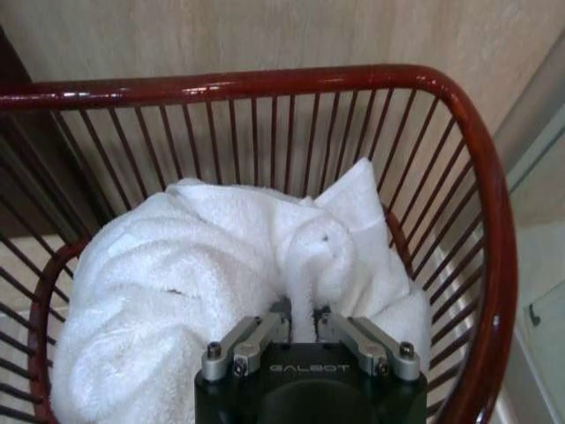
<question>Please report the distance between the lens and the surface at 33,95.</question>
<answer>Approx. 0.223 m</answer>
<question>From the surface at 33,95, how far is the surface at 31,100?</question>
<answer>Approx. 0.003 m</answer>
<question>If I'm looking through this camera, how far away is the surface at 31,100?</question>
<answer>Approx. 0.223 m</answer>
